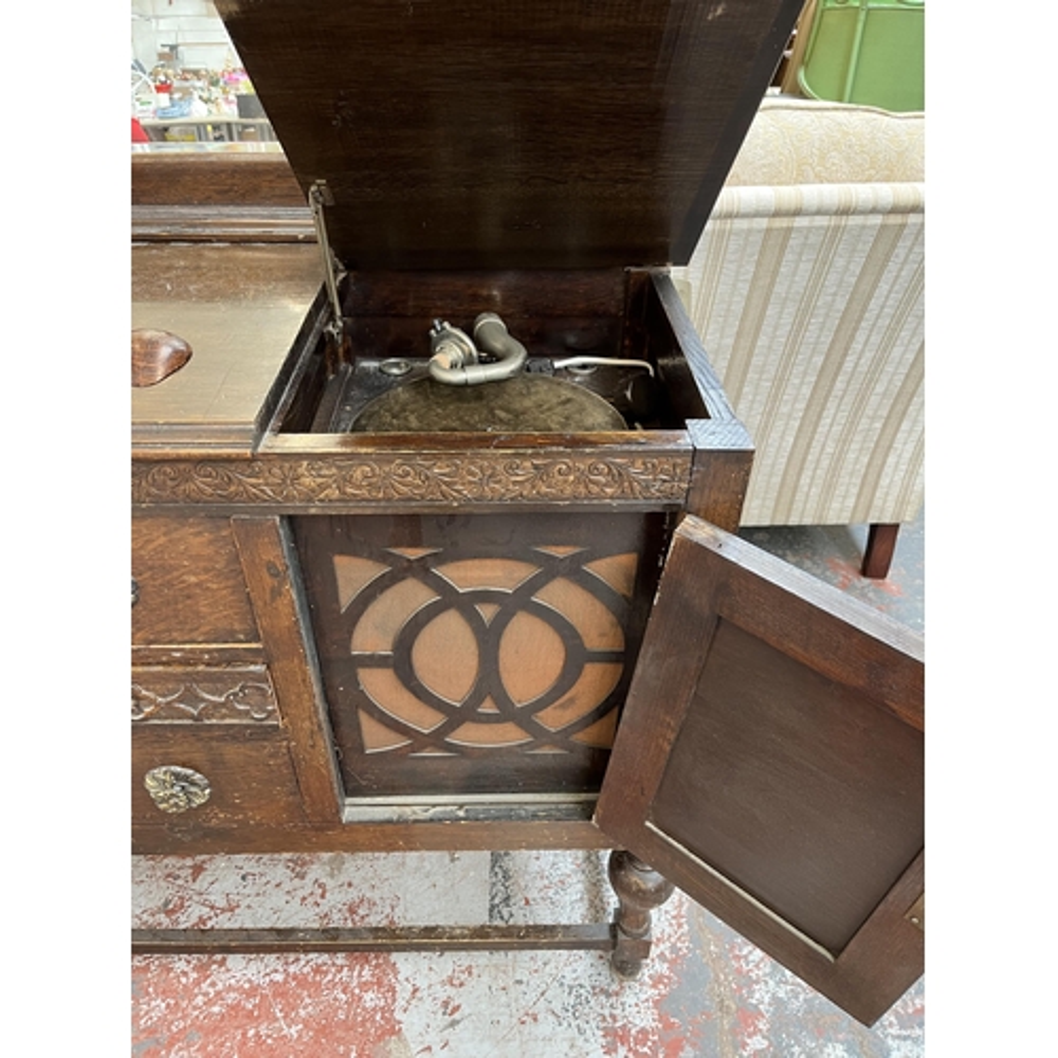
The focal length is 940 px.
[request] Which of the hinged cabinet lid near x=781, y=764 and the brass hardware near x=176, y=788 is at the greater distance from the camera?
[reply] The brass hardware is more distant.
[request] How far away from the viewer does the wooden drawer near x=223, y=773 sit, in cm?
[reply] Depth: 96 centimetres.
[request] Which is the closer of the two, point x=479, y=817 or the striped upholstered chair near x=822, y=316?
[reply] Looks like point x=479, y=817.
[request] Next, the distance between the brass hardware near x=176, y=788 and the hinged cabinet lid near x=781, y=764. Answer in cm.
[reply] It's about 60 centimetres.
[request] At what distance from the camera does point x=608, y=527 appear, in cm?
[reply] The camera is 84 centimetres from point x=608, y=527.
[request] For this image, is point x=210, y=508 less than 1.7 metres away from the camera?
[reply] Yes
